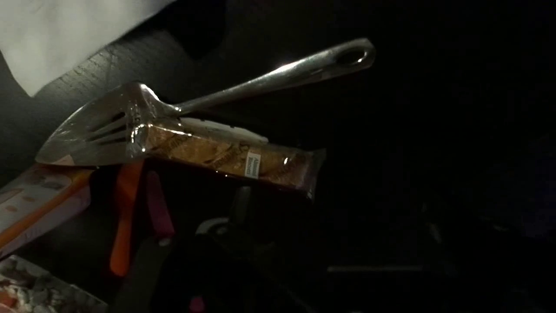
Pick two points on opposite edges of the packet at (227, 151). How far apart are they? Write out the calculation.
Real size: about 14.1 cm
Edges: (140, 132), (317, 172)
Apparent size = sqrt((317 - 140)^2 + (172 - 132)^2) = 181 px
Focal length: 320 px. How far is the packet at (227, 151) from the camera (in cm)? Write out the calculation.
Depth = focal length * real size / apparent size = 320 * 14.1 / 181 = 24.9 cm
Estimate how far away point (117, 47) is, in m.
0.241
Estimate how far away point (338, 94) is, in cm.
21.7
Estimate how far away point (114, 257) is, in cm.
34.4
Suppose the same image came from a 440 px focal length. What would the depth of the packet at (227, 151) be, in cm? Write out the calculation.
Depth = focal length * real size / apparent size = 440 * 14.1 / 181 = 34.3 cm
